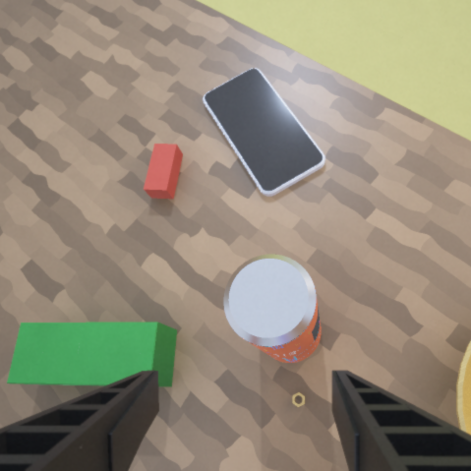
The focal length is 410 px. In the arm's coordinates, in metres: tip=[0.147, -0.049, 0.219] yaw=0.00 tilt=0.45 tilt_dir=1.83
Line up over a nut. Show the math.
Nut: at (294, 401)
Spot straight below the gripper: (297, 392)
Error right in the picture ≈ -0.002 m
Error up in the picture ≈ -0.007 m
Picture right, in the arm's axes = (cos(yaw), sin(yaw)) = (cos(0.00), sin(0.00)) = (1.000, 0.000)
Picture up, in the arm's axes = (-sin(yaw), cos(yaw)) = (0.000, 1.000)
Move = error right · picture right + error up · picture up = -0.002 · (1.000, 0.000) + (-0.007) · (0.000, 1.000) = (-0.002, -0.007) m
Target = tip + move = (0.147, -0.049) + (-0.002, -0.007) = (0.145, -0.056) m
Length of the move = √((-0.002)² + (-0.007)²) = 0.007 m
Lined up before the move (within 0.02 m)? 0.007 < 0.02, so yes
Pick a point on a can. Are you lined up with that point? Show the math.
Can: at (274, 307)
Spot straight below the gripper: (297, 392)
Error right in the picture ≈ -0.001 m
Error up in the picture ≈ 0.043 m
Picture right, in the arm's axes = (cos(yaw), sin(yaw)) = (cos(0.00), sin(0.00)) = (1.000, 0.000)
Picture up, in the arm's axes = (-sin(yaw), cos(yaw)) = (0.000, 1.000)
Move = error right · picture right + error up · picture up = -0.001 · (1.000, 0.000) + 0.043 · (0.000, 1.000) = (-0.001, 0.043) m
Target = tip + move = (0.147, -0.049) + (-0.001, 0.043) = (0.146, -0.006) m
Length of the move = √((-0.001)² + 0.043²) = 0.043 m
Lined up (within 0.02 m)? 0.043 ≥ 0.02, so no
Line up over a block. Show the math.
Block: at (91, 352)
Spot straight below the gripper: (297, 392)
Error right in the picture ≈ -0.158 m
Error up in the picture ≈ 0.030 m
Picture right, in the arm's axes = (cos(yaw), sin(yaw)) = (cos(0.00), sin(0.00)) = (1.000, 0.000)
Picture up, in the arm's axes = (-sin(yaw), cos(yaw)) = (0.000, 1.000)
Move = error right · picture right + error up · picture up = -0.158 · (1.000, 0.000) + 0.030 · (0.000, 1.000) = (-0.158, 0.030) m
Target = tip + move = (0.147, -0.049) + (-0.158, 0.030) = (-0.011, -0.019) m
Length of the move = √((-0.158)² + 0.030²) = 0.161 m
Lined up before the move (within 0.02 m)? 0.161 ≥ 0.02, so no
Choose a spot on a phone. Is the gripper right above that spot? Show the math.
Phone: at (264, 132)
Spot straight below the gripper: (297, 392)
Error right in the picture ≈ -0.027 m
Error up in the picture ≈ 0.250 m
Picture right, in the arm's axes = (cos(yaw), sin(yaw)) = (cos(0.00), sin(0.00)) = (1.000, 0.000)
Picture up, in the arm's axes = (-sin(yaw), cos(yaw)) = (0.000, 1.000)
Move = error right · picture right + error up · picture up = -0.027 · (1.000, 0.000) + 0.250 · (0.000, 1.000) = (-0.027, 0.250) m
Target = tip + move = (0.147, -0.049) + (-0.027, 0.250) = (0.120, 0.201) m
Length of the move = √((-0.027)² + 0.250²) = 0.251 m
Lined up (within 0.02 m)? 0.251 ≥ 0.02, so no
